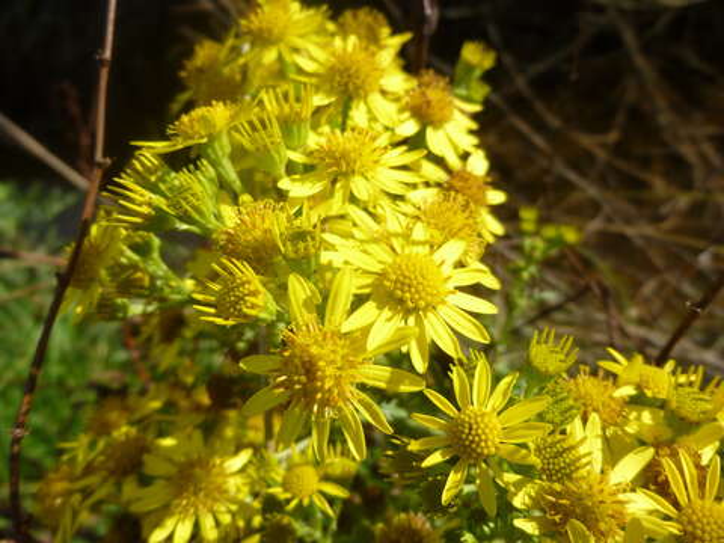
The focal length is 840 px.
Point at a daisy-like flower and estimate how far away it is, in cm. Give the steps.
Location: (326, 370)
Endpoints: (312, 285), (323, 456)
Size in pixels = √((323 − 312)² + (456 − 285)²) = 171 px
Actual size ≈ 1.8 cm
Distance from the camera = focal length × actual size ÷ size in pixels = 840 × 1.8 ÷ 171 = 8.8 cm
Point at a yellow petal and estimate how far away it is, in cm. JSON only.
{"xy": [389, 379], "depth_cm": 8.6}
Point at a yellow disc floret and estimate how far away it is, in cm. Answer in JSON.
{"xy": [319, 367], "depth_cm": 8.4}
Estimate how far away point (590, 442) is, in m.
0.090
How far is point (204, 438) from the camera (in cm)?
11.1
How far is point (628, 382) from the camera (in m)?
0.096
